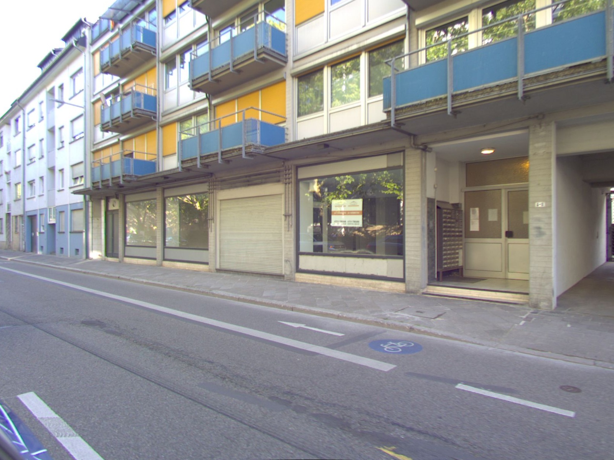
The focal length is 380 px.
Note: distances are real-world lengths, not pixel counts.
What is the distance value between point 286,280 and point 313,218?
2.04 metres

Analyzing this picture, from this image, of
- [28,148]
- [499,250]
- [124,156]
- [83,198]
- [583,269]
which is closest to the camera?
[499,250]

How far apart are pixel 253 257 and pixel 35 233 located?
91.5 feet

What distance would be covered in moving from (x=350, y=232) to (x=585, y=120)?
45.0ft

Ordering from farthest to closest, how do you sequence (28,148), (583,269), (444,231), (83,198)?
(28,148) > (83,198) > (583,269) > (444,231)

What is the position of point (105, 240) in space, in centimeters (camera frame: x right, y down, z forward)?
(-1083, 57, 2075)

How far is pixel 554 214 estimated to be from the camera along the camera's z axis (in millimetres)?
6839

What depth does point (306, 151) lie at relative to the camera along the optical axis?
10.2 meters

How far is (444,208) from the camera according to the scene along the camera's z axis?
9.10 metres

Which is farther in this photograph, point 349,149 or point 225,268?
point 225,268

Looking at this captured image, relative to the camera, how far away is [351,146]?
967cm

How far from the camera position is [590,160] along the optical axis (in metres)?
10.7

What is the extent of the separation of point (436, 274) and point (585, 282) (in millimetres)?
4543

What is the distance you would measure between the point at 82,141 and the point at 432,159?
21840 millimetres

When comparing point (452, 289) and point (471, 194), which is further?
point (471, 194)

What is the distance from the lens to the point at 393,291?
914 centimetres

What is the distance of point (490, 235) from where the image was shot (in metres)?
9.95

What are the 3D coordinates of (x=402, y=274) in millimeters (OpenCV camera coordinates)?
(2254, 1011, 8988)

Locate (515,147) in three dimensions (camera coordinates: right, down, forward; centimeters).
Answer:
(481, -185, 876)

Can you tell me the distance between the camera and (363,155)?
9752 millimetres

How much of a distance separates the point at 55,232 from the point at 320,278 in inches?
941

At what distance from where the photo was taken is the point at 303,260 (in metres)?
11.1

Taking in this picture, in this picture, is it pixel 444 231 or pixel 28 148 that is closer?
pixel 444 231
